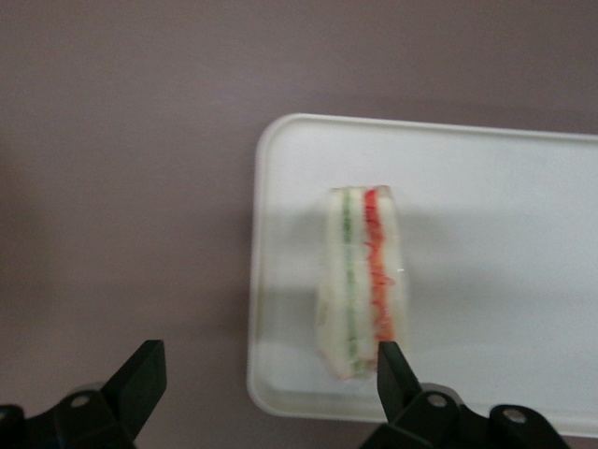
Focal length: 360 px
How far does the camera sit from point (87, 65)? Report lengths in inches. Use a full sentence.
Judging by eye, point (87, 65) is 11.3 inches from the camera.
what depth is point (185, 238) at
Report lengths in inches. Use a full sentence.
In camera coordinates, point (185, 238) has a depth of 12.3 inches.
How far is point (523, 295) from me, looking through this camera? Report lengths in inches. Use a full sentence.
Point (523, 295) appears at a camera distance of 12.5 inches.
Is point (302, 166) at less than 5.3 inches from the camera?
no
